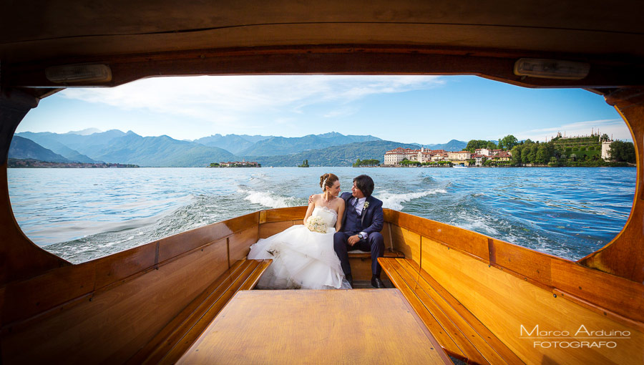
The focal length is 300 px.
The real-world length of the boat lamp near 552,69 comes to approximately 27 centimetres.
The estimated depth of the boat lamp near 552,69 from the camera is 110 centimetres.
